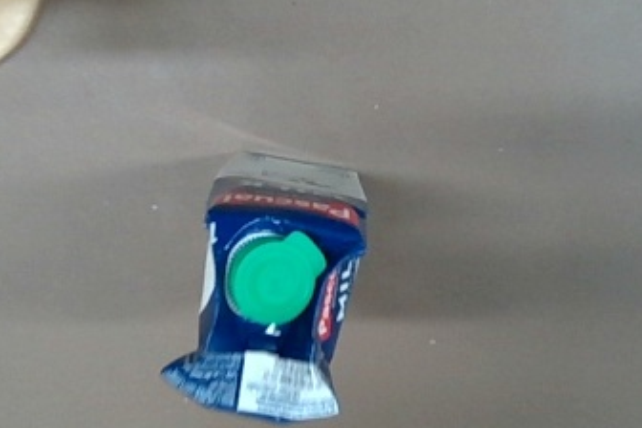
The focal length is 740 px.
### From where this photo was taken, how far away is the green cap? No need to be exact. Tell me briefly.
Depth: 26 cm.

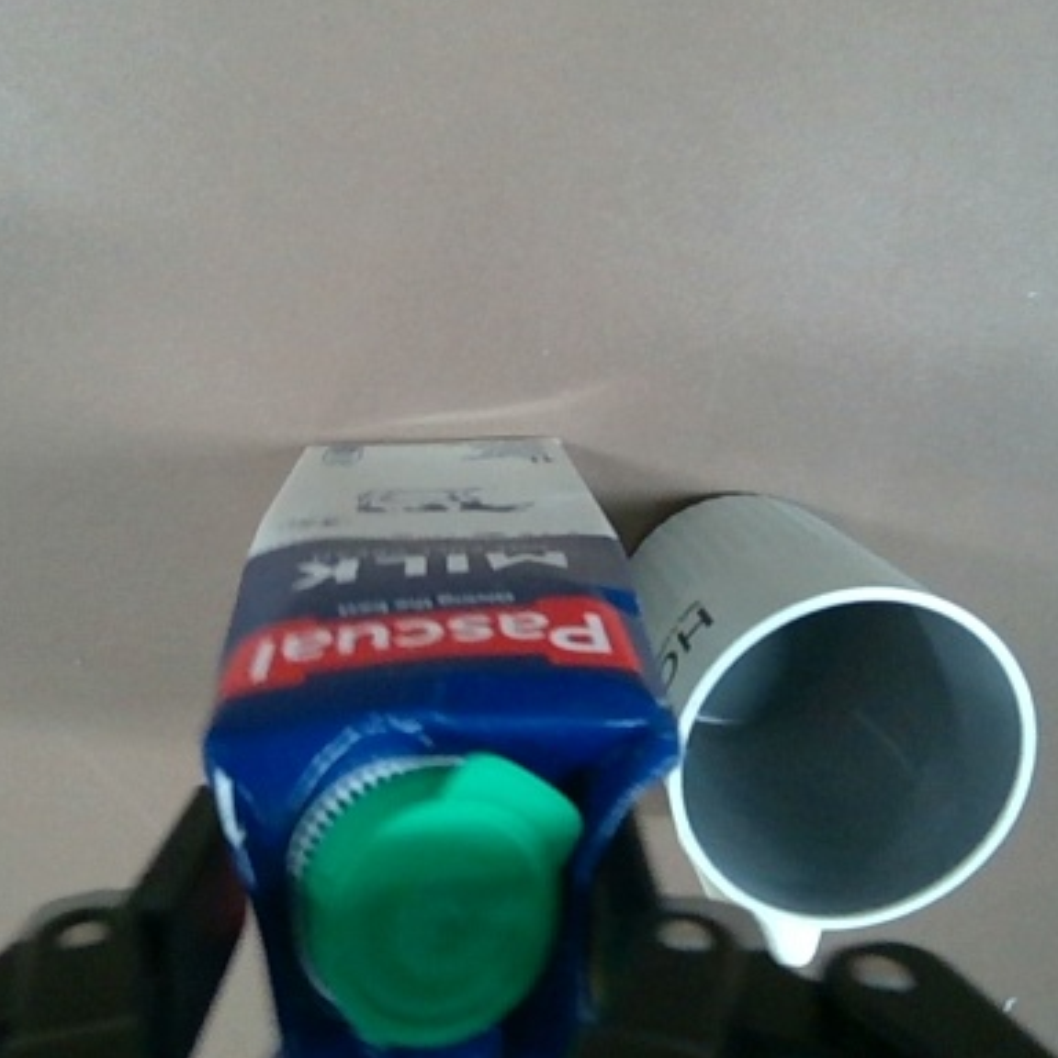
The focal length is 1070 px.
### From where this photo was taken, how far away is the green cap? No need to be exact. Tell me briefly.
Depth: 13 cm.

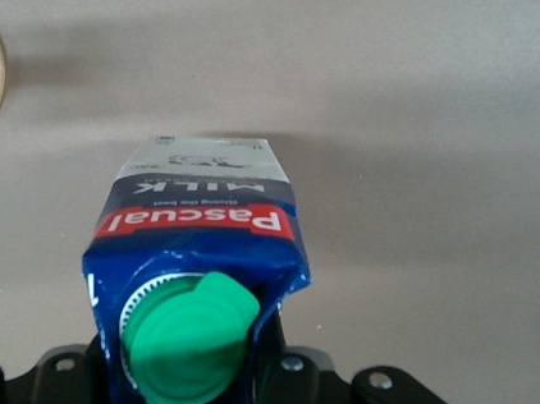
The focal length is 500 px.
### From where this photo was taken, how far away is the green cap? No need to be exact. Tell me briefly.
Depth: 12 cm.

